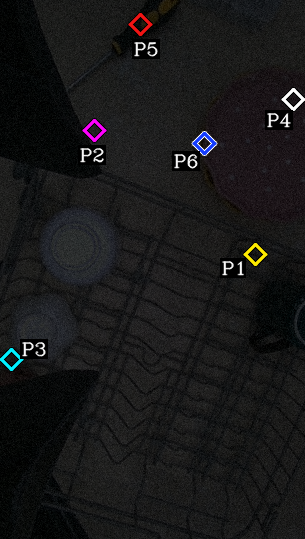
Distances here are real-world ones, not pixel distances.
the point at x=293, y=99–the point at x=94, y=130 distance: 0.268 m.
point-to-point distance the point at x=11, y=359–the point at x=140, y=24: 0.479 m.
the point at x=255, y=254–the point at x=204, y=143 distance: 0.174 m.
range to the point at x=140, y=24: 0.416 m.
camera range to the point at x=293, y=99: 0.440 m.
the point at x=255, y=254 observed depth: 0.480 m.
